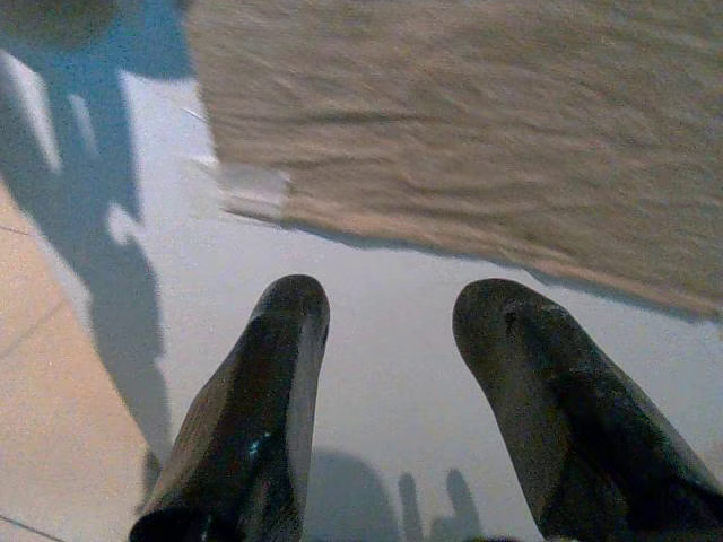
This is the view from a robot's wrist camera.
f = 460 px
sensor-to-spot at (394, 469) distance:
44 cm
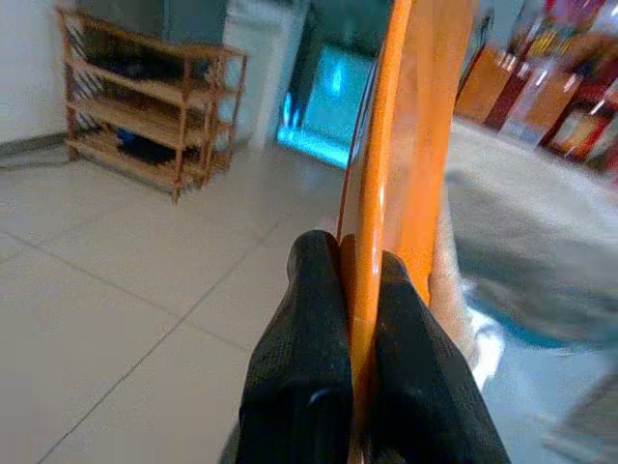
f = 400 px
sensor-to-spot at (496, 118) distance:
65 cm
